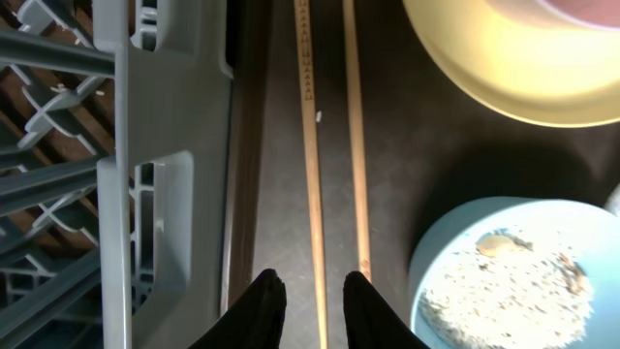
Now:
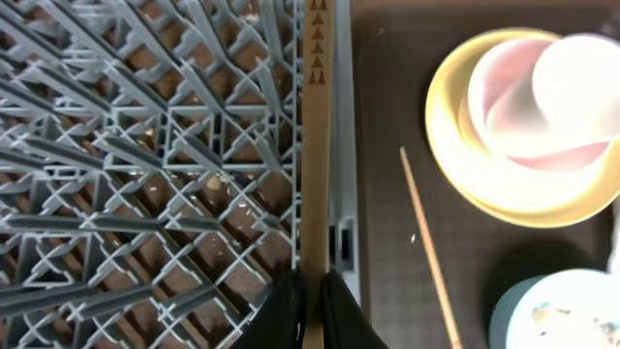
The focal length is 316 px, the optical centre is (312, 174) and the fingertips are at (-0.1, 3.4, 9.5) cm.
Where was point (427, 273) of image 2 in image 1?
[346, 169]
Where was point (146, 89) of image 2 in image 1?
out of view
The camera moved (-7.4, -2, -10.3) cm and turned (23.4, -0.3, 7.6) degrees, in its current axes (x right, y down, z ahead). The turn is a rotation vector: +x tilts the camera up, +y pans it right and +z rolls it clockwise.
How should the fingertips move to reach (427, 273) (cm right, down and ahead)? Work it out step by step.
In image 1: (346, 169)
Lens distortion: small
Without the rotation = (346, 169) rotated by (-23.4, 0.3, -7.6) degrees = (359, 299)
Shift in x = 359 - 427 = -68 px
Pixels from centre = 359 - 312 = 47 px
Depth = (focal length * move right - pixels from centre * move ahead) / shift = (316 * (-7.4) - 47 * (-10.3)) / (-68) = (-2338.4 - (-484.1)) / (-68) = -1854.3 / (-68) = 27.3 cm
Right of the camera = (x - centre x) * depth / focal length = (427 - 312) * 27.3 / 316 = 9.9 cm
Down from the camera = (y - centre y) * depth / focal length = (273 - 174) * 27.3 / 316 = 8.6 cm
Offset = (right, down, depth) - fingertips = (9.9, 8.6, 27.3) - (-0.1, 3.4, 9.5) = (10.0, 5.2, 17.8) cm
Between the fingers? no
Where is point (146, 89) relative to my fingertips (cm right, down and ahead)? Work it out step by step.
In image 1: out of view, so can't triangulate
Estimated depth ~ 25.3 cm
Right of the camera = (x - centre x) * depth / focal length = (146 - 312) * 25.3 / 316 = -13.3 cm
Down from the camera = (y - centre y) * depth / focal length = (89 - 174) * 25.3 / 316 = -6.8 cm
Offset = (right, down, depth) - fingertips = (-13.3, -6.8, 25.3) - (-0.1, 3.4, 9.5) = (-13.2, -10.2, 15.8) cm
Between the fingers? no
